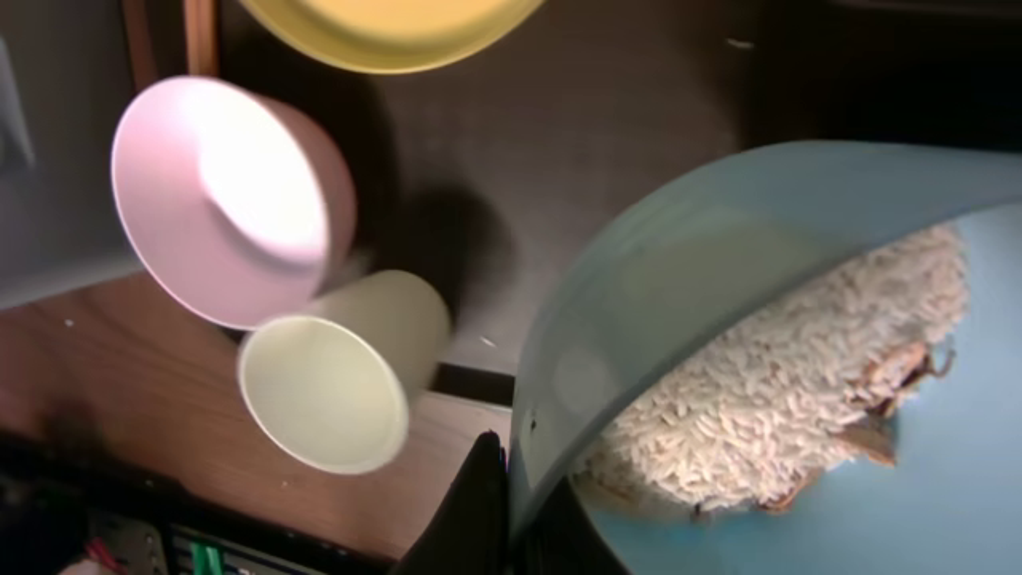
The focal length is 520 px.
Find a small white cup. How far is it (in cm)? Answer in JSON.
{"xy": [336, 360], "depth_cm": 23.8}
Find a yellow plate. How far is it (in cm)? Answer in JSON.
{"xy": [342, 31], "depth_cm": 23.8}
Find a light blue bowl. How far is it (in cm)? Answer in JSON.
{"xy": [679, 238], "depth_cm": 8.7}
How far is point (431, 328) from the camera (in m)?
0.25
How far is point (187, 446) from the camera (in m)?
0.38
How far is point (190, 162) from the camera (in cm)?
27.2
